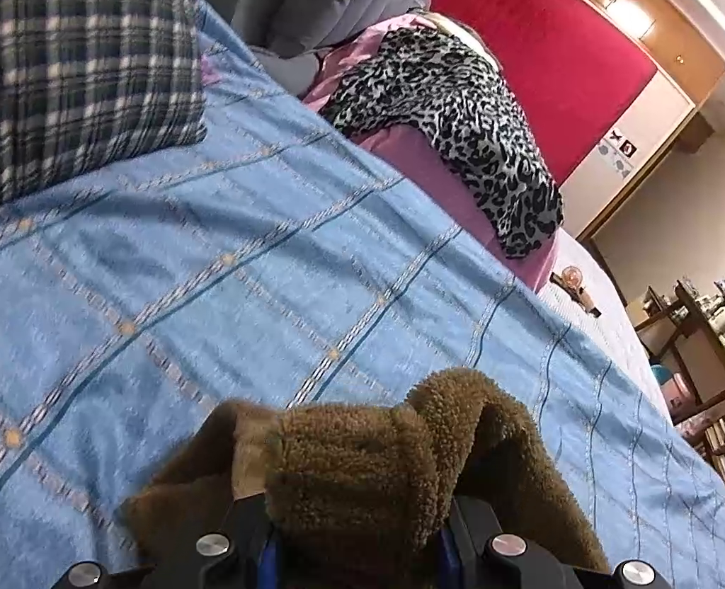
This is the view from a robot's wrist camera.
depth at pixel (x=628, y=105): 9.1 ft.
farther from viewpoint pixel (x=707, y=332) vs pixel (x=374, y=243): Pixel (x=707, y=332).
pixel (x=647, y=86) depth estimate: 8.9 ft.
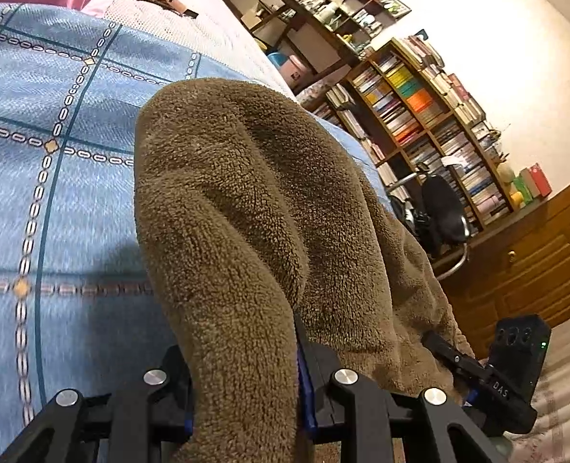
depth at pixel (x=395, y=50): 6.6 ft.
farther from viewpoint pixel (x=251, y=251) vs pixel (x=344, y=78): Pixel (x=344, y=78).
pixel (x=405, y=53) depth estimate: 6.2 ft.
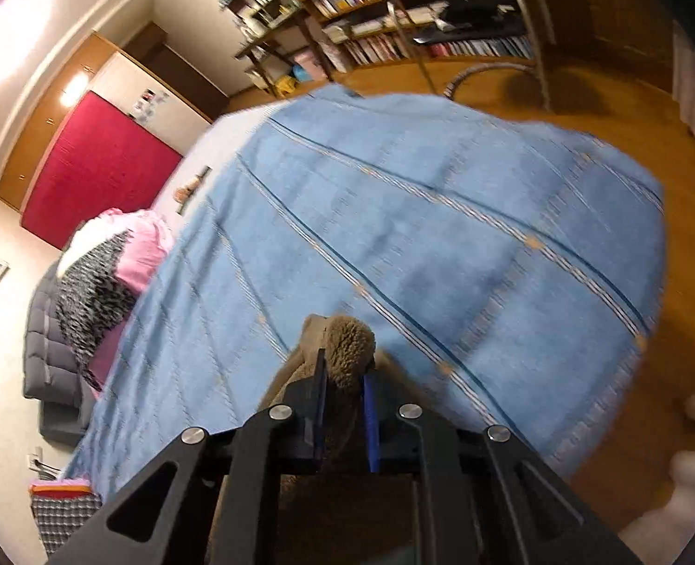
depth at pixel (x=528, y=327): 0.6 ft.
farther from viewpoint pixel (x=131, y=113) vs pixel (x=136, y=418): Pixel (x=131, y=113).
pixel (x=549, y=430) depth estimate: 0.5 ft.
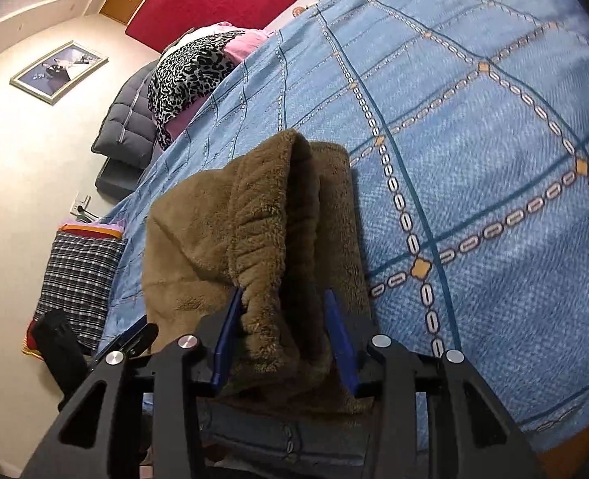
depth at pixel (x=259, y=244): 0.4 ft.
farther from viewpoint pixel (x=195, y=25) vs pixel (x=283, y=235): Pixel (x=195, y=25).
pixel (x=105, y=78) depth estimate: 4.9 ft.
